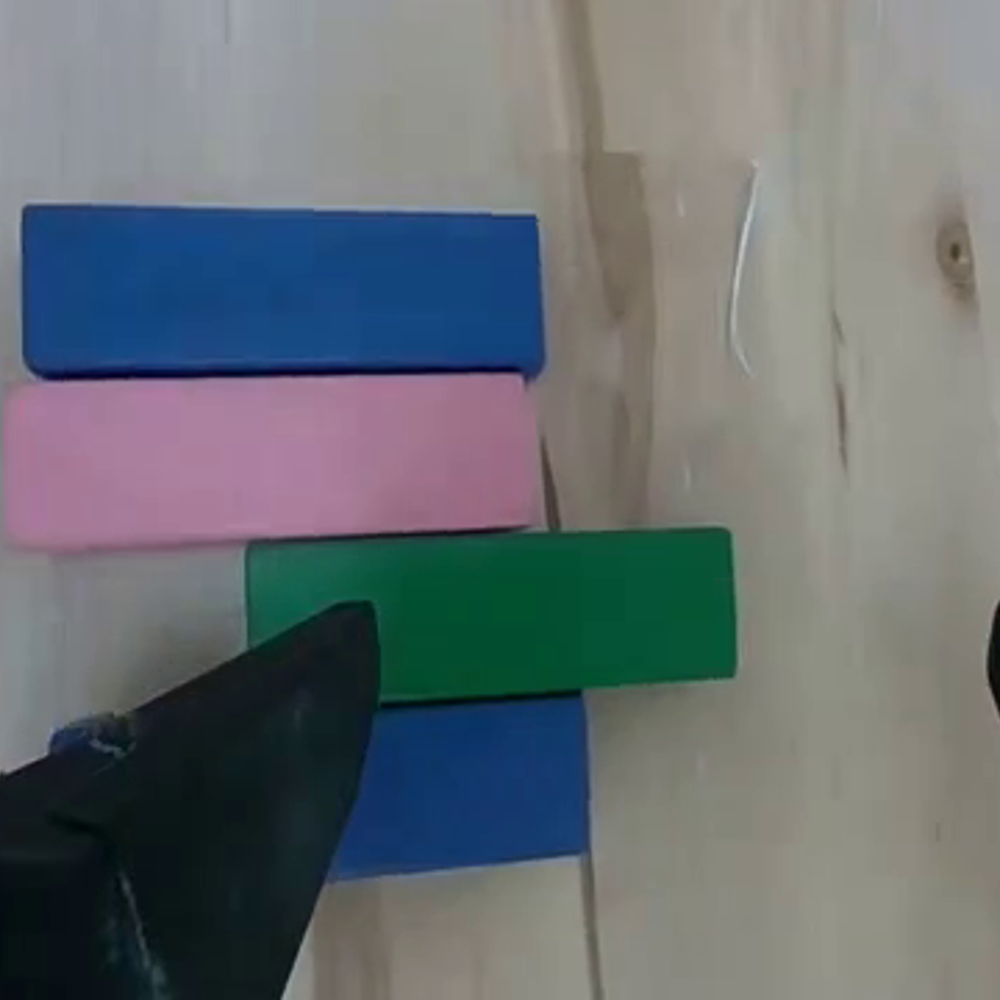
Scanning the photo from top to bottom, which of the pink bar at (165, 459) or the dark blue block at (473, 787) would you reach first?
the pink bar
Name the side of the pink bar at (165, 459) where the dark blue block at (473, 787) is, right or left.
right
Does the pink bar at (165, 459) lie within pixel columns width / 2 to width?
no
